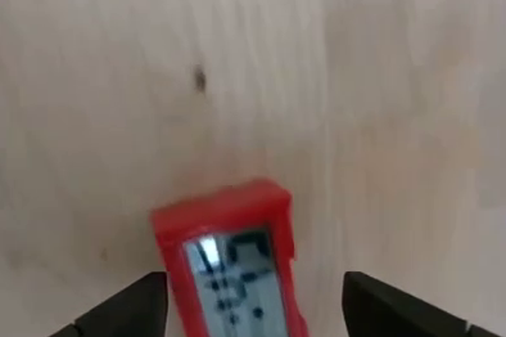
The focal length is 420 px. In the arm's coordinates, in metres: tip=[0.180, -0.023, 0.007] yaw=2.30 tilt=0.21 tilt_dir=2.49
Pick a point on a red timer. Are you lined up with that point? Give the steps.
Red timer: at (225, 229)
Where the gripper would land: (252, 282)
Gap right in the image ~ -0.007 m
Gap up in the image ~ 0.016 m
Image right, in the arm's axes = (cos(yaw), sin(yaw)) = (cos(2.30), sin(2.30)) = (-0.666, 0.746)
Image up, in the arm's axes = (-sin(yaw), cos(yaw)) = (-0.746, -0.666)
Move = gap right * image right + gap up * image up = -0.007 * (-0.666, 0.746) + 0.016 * (-0.746, -0.666) = (-0.007, -0.016) m
New position = tip + move = (0.180, -0.023) + (-0.007, -0.016) = (0.173, -0.039) m
Length of the move = sqrt((-0.007)**2 + (-0.016)**2) = 0.017 m
Lined up (within 0.02 m)? 0.017 < 0.02, so yes
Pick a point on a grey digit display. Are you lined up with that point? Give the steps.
Grey digit display: at (230, 257)
Where the gripper would land: (252, 282)
Gap right in the image ~ -0.006 m
Gap up in the image ~ 0.008 m
Image right, in the arm's axes = (cos(yaw), sin(yaw)) = (cos(2.30), sin(2.30)) = (-0.666, 0.746)
Image up, in the arm's axes = (-sin(yaw), cos(yaw)) = (-0.746, -0.666)
Move = gap right * image right + gap up * image up = -0.006 * (-0.666, 0.746) + 0.008 * (-0.746, -0.666) = (-0.002, -0.010) m
New position = tip + move = (0.180, -0.023) + (-0.002, -0.010) = (0.178, -0.033) m
Length of the move = sqrt((-0.002)**2 + (-0.010)**2) = 0.010 m
Lined up (within 0.02 m)? 0.010 < 0.02, so yes
